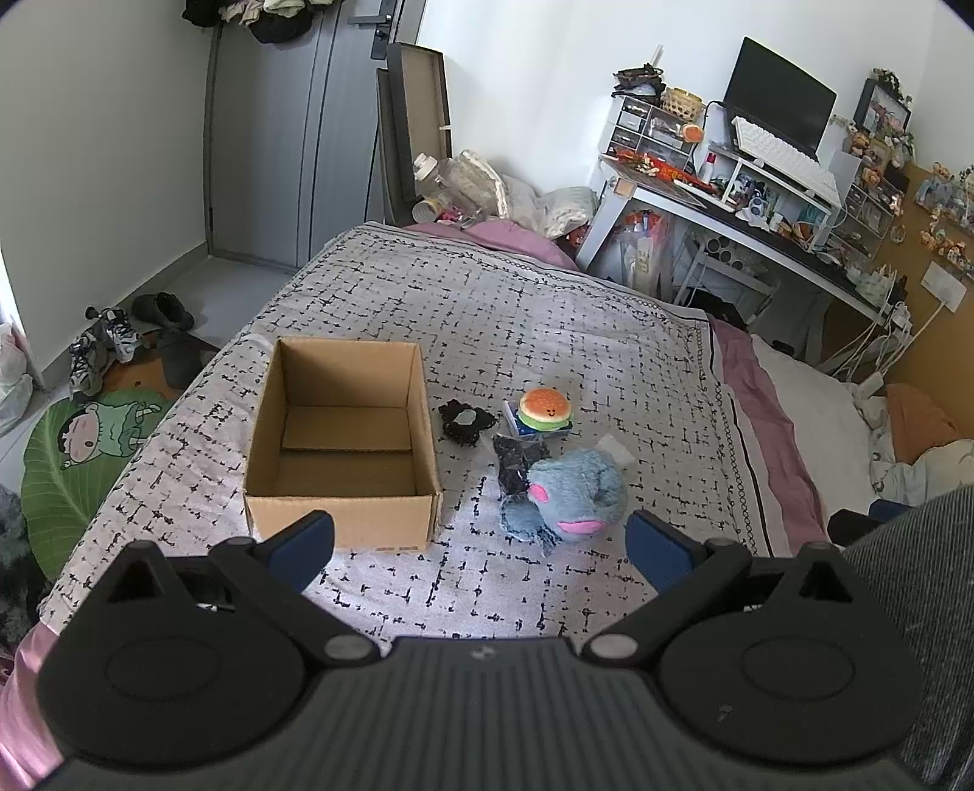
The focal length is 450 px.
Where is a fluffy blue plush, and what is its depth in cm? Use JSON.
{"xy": [576, 493], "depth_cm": 39.2}
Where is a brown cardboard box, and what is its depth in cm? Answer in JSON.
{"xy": [343, 435], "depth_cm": 47.8}
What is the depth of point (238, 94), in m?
1.147
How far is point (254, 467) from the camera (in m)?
0.339
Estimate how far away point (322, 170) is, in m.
1.320
